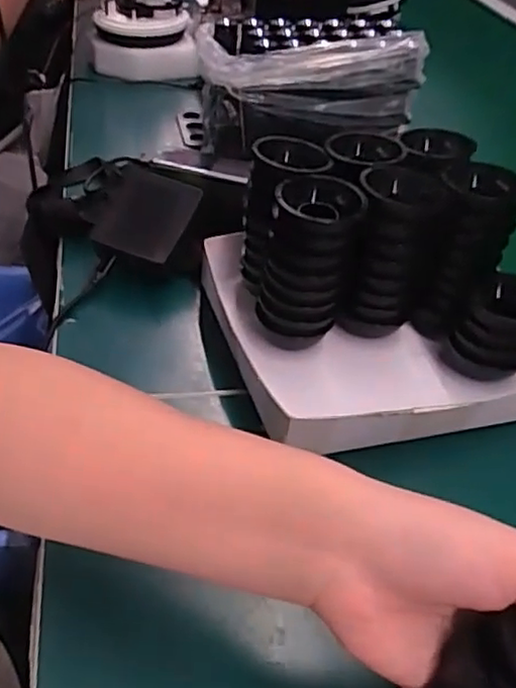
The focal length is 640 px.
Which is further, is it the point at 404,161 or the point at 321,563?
the point at 404,161

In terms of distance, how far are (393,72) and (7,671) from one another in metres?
0.603

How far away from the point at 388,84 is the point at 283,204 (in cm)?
28.7

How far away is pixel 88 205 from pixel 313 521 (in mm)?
414

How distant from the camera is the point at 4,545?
1.680 ft

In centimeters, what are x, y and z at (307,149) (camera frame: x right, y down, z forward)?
(3.3, -14.2, 49.4)

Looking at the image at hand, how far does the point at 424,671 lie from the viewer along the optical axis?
0.261 meters

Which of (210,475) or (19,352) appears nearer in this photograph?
(210,475)

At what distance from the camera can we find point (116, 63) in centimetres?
90.3

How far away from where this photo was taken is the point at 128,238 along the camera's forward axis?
1.715 feet

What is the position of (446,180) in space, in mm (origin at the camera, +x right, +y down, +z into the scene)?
(127, -111, 468)

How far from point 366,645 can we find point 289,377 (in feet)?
0.815

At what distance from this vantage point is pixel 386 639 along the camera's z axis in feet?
0.821

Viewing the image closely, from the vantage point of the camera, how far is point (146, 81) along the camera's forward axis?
2.889 ft

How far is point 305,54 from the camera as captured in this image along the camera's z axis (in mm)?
609

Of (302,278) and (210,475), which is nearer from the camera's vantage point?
(210,475)

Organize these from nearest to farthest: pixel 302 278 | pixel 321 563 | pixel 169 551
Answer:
pixel 321 563
pixel 169 551
pixel 302 278

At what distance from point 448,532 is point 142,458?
12.6 centimetres

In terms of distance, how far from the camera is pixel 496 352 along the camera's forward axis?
45.4 cm

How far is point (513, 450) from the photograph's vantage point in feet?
1.458

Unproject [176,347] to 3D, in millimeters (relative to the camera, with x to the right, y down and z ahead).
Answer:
(-65, 4, 487)

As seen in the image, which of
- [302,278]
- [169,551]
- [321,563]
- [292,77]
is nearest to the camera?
[321,563]
